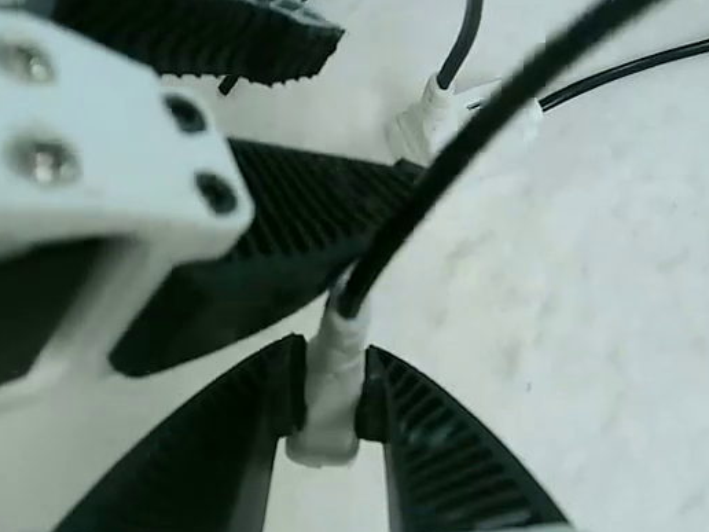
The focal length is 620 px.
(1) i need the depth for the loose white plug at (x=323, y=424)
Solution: 0.123 meters
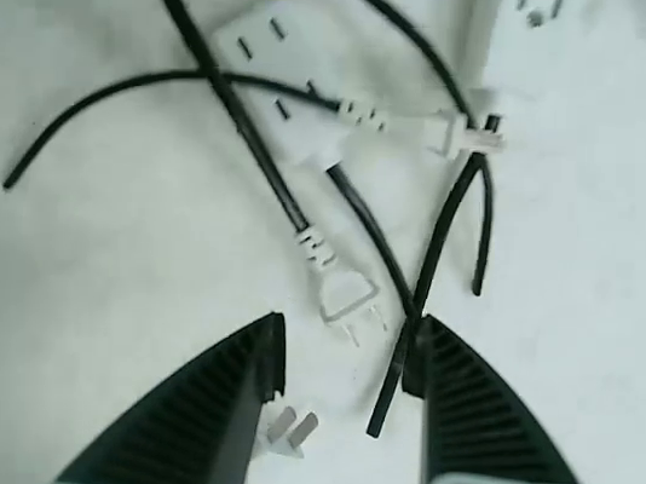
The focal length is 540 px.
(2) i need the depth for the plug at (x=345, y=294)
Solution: 0.213 meters
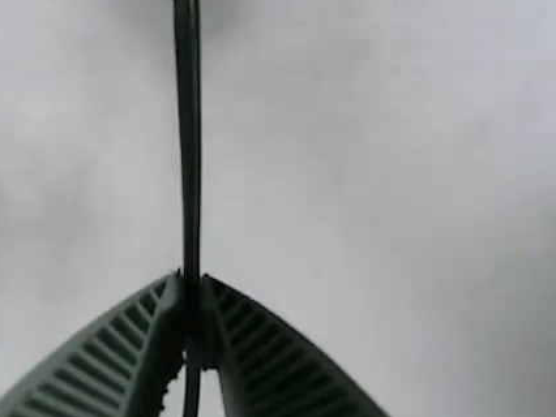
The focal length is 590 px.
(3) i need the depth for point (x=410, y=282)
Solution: 0.185 meters
